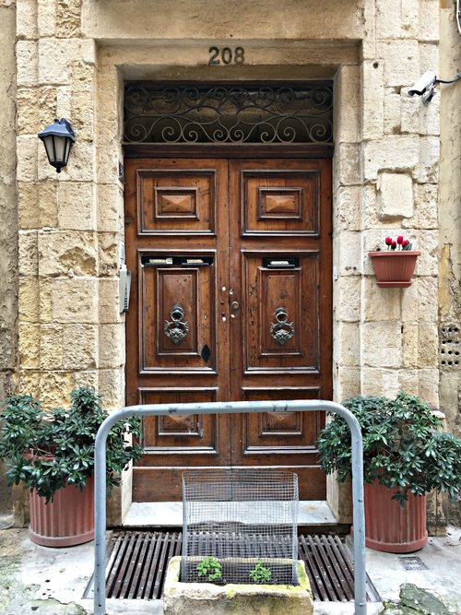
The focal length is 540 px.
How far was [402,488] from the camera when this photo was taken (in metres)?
3.55

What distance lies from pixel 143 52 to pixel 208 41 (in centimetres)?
51

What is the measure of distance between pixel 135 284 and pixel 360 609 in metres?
2.82

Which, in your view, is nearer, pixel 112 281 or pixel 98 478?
pixel 98 478

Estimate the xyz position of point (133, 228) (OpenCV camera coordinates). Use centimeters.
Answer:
(-80, -66, 445)

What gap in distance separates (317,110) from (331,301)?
1.60m

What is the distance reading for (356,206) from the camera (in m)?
4.14

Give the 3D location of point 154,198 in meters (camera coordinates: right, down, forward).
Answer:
(-0.63, -0.90, 4.45)

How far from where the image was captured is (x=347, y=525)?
4078 millimetres

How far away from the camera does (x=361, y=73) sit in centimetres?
408

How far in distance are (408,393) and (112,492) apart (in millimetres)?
2331

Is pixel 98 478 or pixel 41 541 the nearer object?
pixel 98 478

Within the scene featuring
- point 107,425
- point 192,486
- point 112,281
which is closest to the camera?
point 107,425

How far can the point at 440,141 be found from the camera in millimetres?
4133

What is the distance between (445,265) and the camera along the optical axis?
421 cm

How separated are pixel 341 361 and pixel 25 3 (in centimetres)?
358

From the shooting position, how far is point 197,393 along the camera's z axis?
176 inches

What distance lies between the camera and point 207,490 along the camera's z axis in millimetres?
3443

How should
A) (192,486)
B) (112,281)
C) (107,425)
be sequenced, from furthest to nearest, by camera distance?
1. (112,281)
2. (192,486)
3. (107,425)

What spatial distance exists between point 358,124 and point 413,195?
2.31ft

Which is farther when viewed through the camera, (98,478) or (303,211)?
(303,211)

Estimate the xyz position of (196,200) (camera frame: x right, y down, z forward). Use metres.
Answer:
(-0.28, -0.88, 4.45)

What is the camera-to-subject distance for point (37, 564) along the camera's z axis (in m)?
3.55
